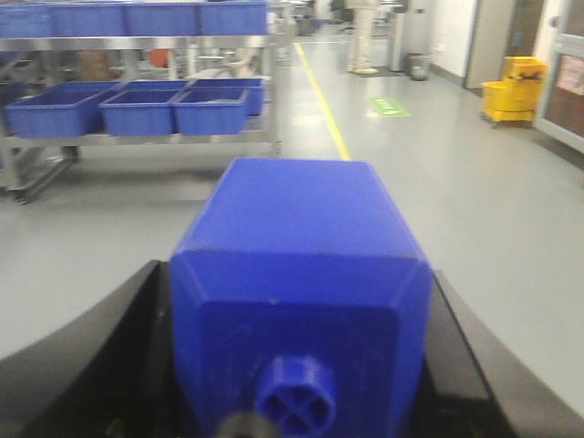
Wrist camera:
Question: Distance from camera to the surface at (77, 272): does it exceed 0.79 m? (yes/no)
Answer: yes

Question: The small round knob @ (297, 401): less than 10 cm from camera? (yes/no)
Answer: yes

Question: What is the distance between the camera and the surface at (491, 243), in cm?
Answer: 204.0 cm

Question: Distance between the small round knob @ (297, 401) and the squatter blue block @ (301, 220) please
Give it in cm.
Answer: 3.4 cm

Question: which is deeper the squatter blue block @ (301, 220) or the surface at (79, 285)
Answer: the surface at (79, 285)

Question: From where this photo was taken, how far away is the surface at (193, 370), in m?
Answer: 0.077 m

